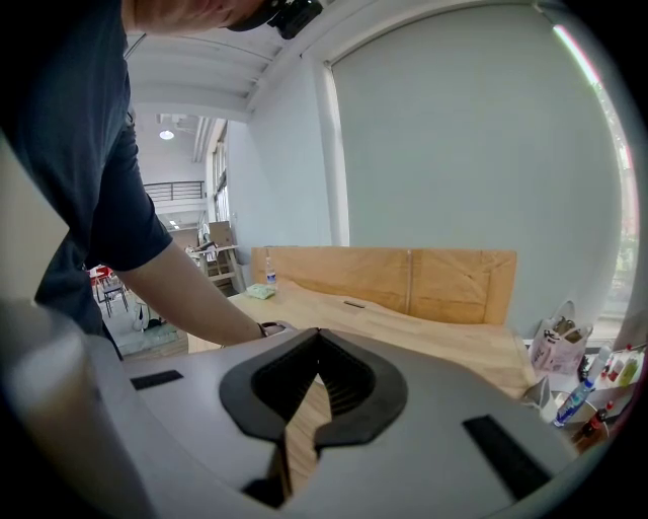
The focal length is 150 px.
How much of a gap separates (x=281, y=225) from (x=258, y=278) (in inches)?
27.84

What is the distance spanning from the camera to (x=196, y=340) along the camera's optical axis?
491 mm

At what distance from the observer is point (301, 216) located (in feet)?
3.745

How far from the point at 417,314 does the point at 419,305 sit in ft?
0.150

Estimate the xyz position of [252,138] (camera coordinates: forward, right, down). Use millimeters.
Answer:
(1533, -895, -1486)

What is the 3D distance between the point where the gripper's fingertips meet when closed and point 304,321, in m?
0.581

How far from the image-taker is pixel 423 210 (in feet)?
2.344

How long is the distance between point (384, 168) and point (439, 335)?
0.887m

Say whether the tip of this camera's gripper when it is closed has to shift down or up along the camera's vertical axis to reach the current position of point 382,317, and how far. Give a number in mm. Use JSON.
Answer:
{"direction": "down", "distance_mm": 202}

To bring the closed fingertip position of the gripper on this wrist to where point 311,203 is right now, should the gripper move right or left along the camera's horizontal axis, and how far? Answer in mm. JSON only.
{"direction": "left", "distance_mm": 83}

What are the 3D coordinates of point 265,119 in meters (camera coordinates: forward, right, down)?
(1.294, -0.646, -1.527)

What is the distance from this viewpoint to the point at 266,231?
1.543m

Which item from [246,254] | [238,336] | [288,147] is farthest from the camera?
[246,254]

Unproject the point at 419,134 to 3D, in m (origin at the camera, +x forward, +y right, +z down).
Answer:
(0.622, 0.523, -0.671)

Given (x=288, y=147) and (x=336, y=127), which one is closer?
(x=336, y=127)

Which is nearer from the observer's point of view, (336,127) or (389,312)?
(389,312)

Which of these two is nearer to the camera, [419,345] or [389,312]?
[419,345]

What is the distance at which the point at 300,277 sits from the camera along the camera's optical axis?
3.685 ft

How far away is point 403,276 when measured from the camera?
0.630 metres

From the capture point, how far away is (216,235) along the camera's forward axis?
87.65 inches

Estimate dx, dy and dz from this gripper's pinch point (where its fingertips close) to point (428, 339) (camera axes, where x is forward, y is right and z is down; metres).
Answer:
(0.307, 0.354, 0.220)

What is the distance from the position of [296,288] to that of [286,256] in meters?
0.286

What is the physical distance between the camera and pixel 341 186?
0.992 meters

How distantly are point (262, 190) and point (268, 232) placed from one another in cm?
46.7

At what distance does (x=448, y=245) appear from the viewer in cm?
66.1

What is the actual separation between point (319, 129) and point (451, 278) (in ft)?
3.827

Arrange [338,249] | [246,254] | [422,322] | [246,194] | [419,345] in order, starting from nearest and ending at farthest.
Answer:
[419,345] → [422,322] → [338,249] → [246,194] → [246,254]
